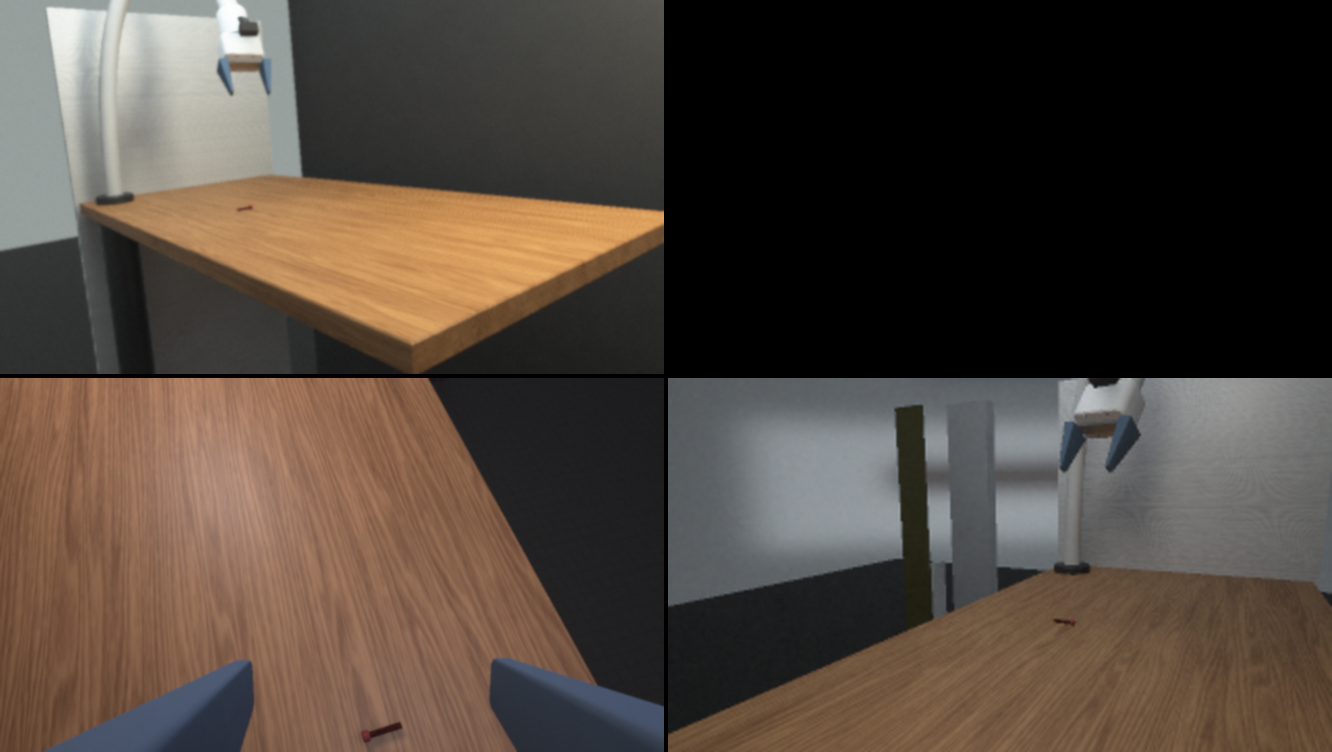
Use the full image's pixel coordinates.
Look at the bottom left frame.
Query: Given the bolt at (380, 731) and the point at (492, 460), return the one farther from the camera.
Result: It's the point at (492, 460).
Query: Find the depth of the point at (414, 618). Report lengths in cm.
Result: It's roughly 36.4 centimetres from the lens.
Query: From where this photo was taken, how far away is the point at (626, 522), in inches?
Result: 55.7 inches.
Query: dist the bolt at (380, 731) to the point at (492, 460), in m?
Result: Around 1.489 metres.
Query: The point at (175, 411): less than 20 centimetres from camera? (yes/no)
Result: no
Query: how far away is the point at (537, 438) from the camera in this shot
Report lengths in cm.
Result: About 160.3 centimetres.
